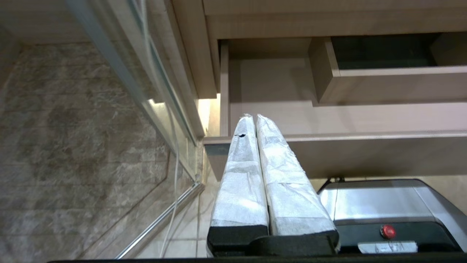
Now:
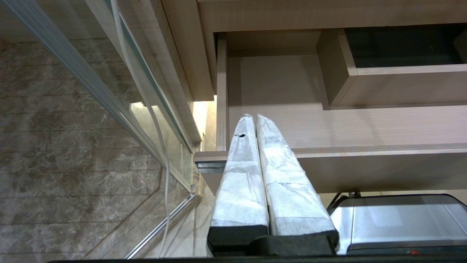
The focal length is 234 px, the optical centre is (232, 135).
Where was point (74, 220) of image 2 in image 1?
[90, 205]
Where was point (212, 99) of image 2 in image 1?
[215, 97]
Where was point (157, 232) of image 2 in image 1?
[164, 217]
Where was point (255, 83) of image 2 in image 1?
[253, 83]
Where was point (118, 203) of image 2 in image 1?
[129, 191]
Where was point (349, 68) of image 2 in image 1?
[333, 70]
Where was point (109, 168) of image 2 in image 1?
[120, 159]
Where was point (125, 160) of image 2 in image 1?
[135, 153]
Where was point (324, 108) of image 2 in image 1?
[313, 105]
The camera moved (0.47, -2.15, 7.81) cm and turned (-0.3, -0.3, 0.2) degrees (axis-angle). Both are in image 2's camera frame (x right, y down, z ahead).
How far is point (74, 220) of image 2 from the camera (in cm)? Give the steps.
In image 1: (90, 205)
Lens distortion: small
Without the rotation = (90, 205) rotated by (0.3, 0.3, -0.2) degrees = (92, 204)
Shift in x = 92 − 74 = 18 px
Pixels from centre = 92 − 232 = -140 px
Depth = (focal length × move right − pixels from centre × move ahead) / shift = (234 × 0.47 − (-140) × 7.81) / 18 = (109.98 − (-1093.4)) / 18 = 1203.38 / 18 = 66.9 cm
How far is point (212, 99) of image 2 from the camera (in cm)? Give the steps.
In image 1: (215, 97)
Lens distortion: small
Without the rotation = (215, 97) rotated by (0.3, 0.3, -0.2) degrees = (216, 96)
Shift in x = 216 − 212 = 4 px, too small to triangulate
Depth by eye ≈ 64.3 cm
